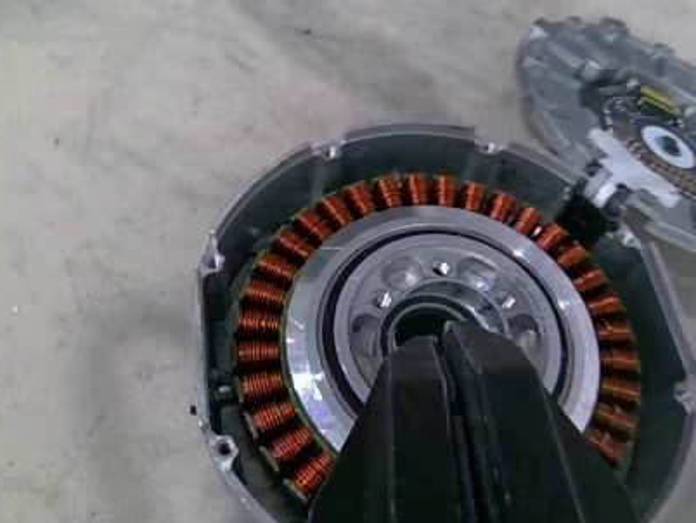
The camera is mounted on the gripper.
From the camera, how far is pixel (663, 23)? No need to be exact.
9 inches
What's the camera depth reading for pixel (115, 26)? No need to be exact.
7 inches
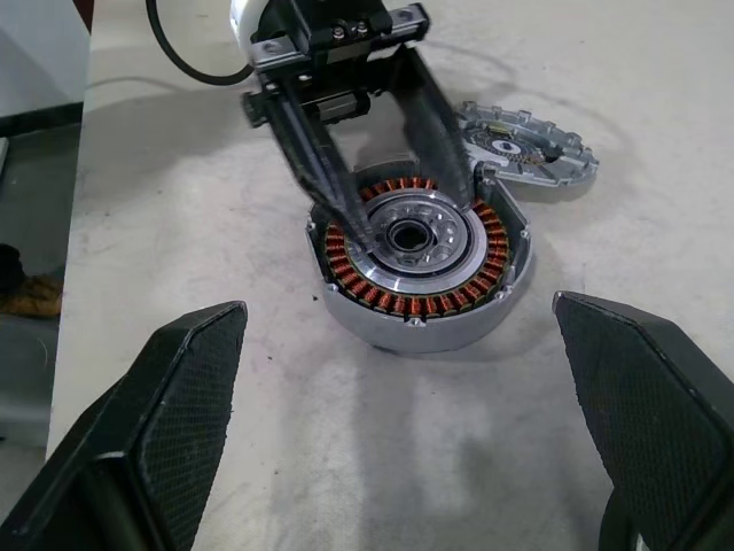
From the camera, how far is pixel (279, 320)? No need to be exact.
8 inches
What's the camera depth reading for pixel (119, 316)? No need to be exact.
8 inches
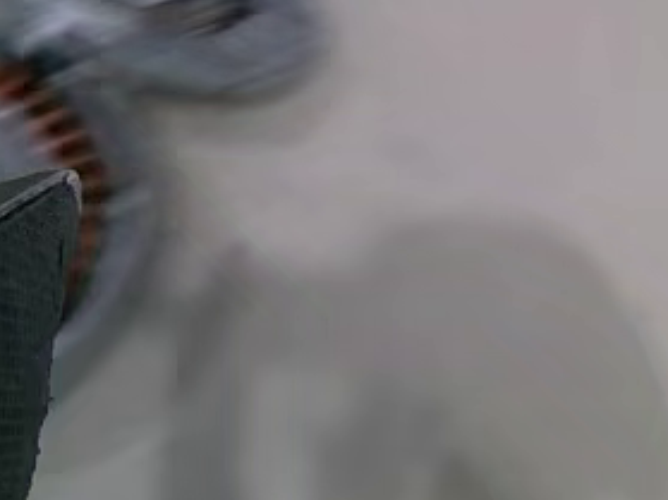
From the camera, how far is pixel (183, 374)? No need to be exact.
8 inches
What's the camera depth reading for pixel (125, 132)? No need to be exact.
8 inches
